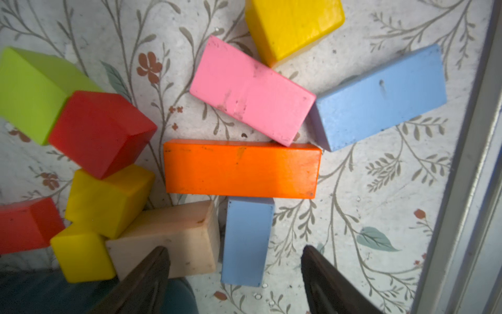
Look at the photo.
which direction does the tan block at column 173, row 236 need to go to line up with the gripper, right or left as seen in the picture?
=> Right
If the tan block at column 173, row 236 were picked up and set down at the pink bar at column 250, row 91, which way would it have moved across the image: left or right?
=> Right
Which object has the larger distance to the gripper's fingertips, the shorter blue bar at column 247, row 238 or the orange bar at column 241, row 168?
=> The orange bar
do the fingertips overshoot the pink bar at column 250, row 91 when the gripper goes 6.8 cm forward?
=> Yes
